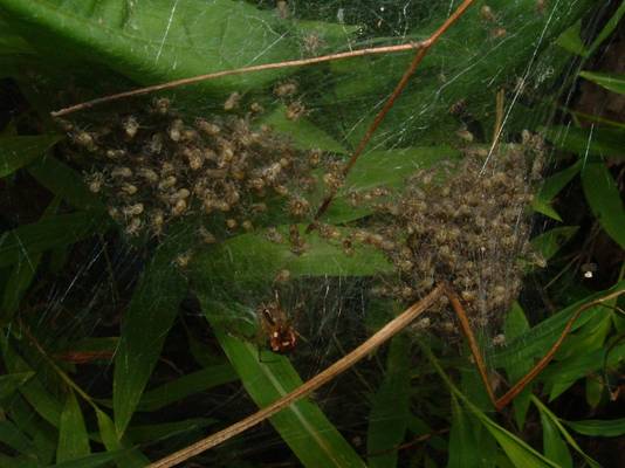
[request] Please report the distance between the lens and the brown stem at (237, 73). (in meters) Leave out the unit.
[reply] 0.180
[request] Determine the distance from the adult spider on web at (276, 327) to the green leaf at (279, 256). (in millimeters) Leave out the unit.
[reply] 14
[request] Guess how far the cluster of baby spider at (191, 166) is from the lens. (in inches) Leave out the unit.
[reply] 7.2
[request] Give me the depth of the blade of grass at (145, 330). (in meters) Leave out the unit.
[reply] 0.202
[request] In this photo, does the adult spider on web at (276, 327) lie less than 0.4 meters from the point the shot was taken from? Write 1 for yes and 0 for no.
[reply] 1
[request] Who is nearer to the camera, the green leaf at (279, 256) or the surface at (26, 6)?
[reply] surface at (26, 6)
